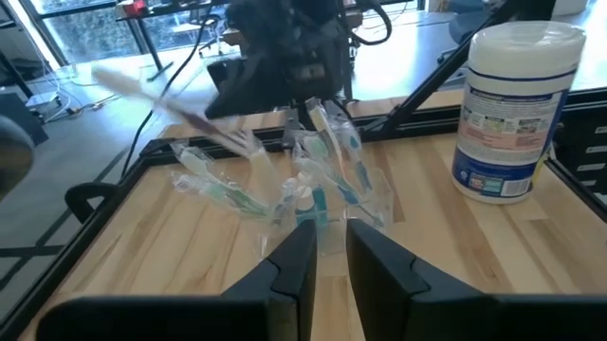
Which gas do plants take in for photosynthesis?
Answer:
Carbon dioxide
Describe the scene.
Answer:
A black gripper points over a work surface with a dark frame, where several clear plastic packages with white and teal items are clustered in the middle. A white and blue tub stands at the right, and a blurry dark robotic device is behind the packages. The background shows a grey floor, cables, chairs and bright windows.
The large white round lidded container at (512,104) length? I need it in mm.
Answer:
Around 225mm
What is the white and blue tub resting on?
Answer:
The wooden tabletop
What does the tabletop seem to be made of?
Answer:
Light wood planks
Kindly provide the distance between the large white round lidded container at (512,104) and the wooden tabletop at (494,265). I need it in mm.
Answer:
Around 183mm
